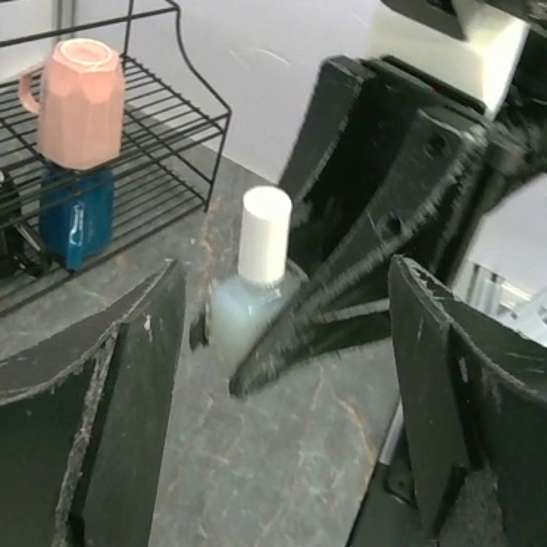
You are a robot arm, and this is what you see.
**Under 2.7 cm from my fingertips to the white-capped bottle?**
No

**How far does the hand need to go straight ahead to be even with the white cap, in centimeters? Just the number.**
3.5

**How far should you strafe to line up with the white cap, in centimeters? Just the number. Use signs: + is left.**
0.7

